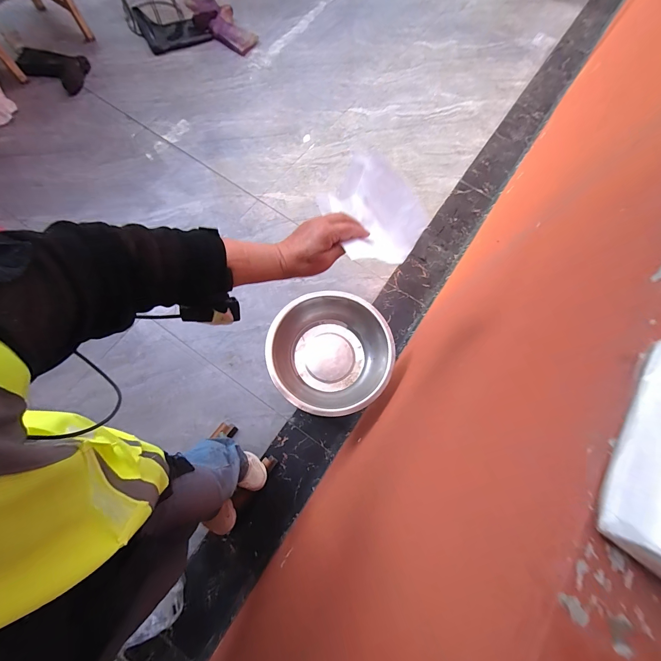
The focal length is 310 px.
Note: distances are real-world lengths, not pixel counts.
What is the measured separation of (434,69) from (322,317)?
2040 mm

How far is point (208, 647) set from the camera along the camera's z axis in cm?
104.3

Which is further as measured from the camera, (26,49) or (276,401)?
(26,49)

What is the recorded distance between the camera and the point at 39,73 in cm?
187.6

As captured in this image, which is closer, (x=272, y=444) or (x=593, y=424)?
(x=593, y=424)

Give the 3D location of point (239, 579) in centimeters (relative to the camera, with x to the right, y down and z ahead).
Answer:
(-32.8, 90.0, 113.1)

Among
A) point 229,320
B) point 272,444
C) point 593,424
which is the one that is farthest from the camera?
point 272,444

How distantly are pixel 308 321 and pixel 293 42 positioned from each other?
2.308 metres

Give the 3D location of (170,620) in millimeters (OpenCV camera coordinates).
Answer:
(-513, 931, 1005)

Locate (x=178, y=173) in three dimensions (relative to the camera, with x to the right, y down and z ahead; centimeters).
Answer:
(-82.8, -85.4, 170.0)

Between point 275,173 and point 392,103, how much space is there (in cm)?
84.9

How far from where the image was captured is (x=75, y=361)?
1.241 metres

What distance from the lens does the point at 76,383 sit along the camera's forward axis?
1.261 meters

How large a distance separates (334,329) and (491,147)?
1.613m

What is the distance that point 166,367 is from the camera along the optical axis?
133.5 centimetres

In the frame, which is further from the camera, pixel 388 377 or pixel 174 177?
pixel 174 177

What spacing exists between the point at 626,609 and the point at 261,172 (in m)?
1.959

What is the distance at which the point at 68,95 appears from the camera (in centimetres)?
177.2

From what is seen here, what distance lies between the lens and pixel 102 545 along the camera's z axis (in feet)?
0.809

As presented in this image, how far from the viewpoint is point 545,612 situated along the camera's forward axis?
6.28 inches

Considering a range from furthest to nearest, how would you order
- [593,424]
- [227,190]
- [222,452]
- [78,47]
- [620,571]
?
[78,47] > [227,190] > [222,452] > [593,424] > [620,571]

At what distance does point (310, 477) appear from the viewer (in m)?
1.262

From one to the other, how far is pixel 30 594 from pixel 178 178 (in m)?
1.925
